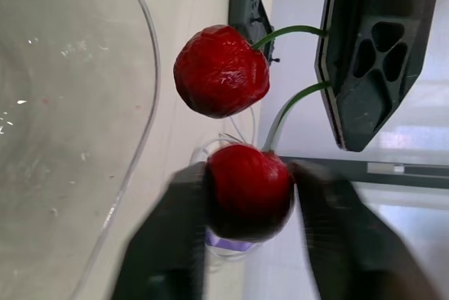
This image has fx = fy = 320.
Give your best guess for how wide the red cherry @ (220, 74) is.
0.03 meters
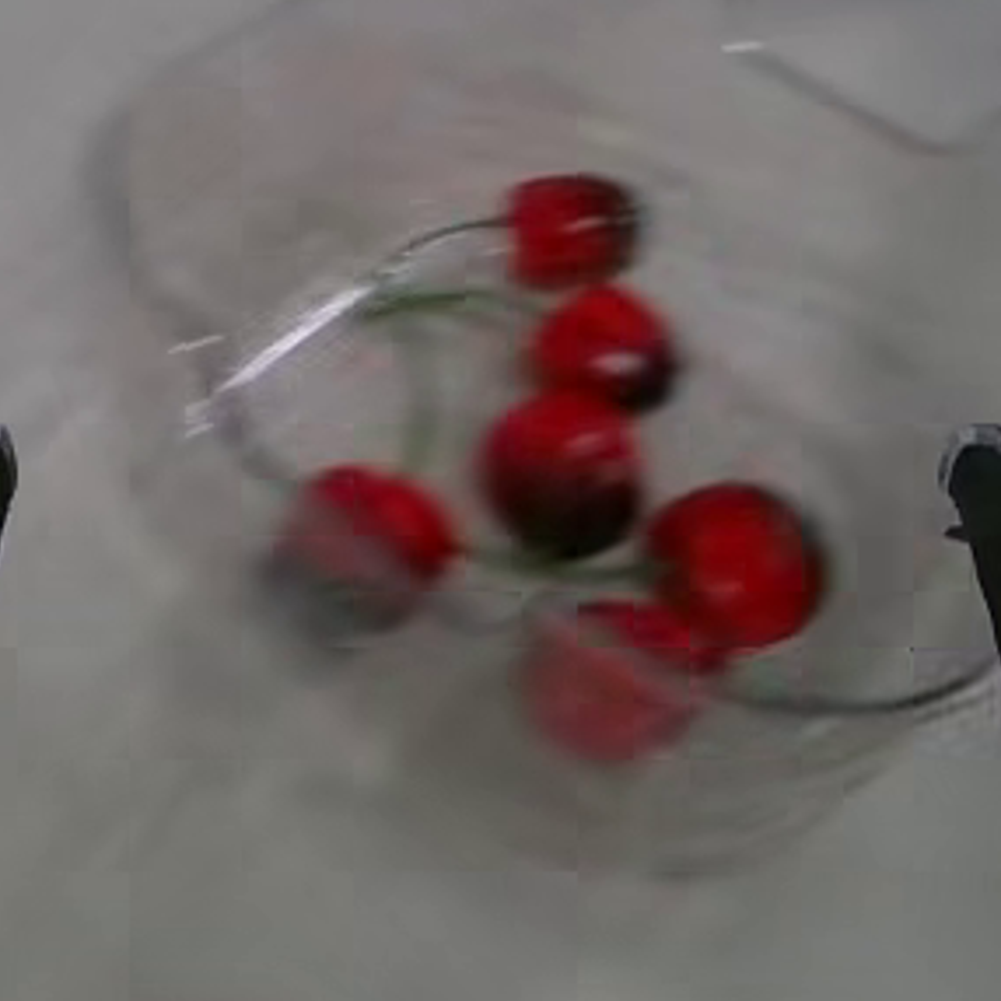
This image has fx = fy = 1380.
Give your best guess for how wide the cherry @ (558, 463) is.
0.03 meters
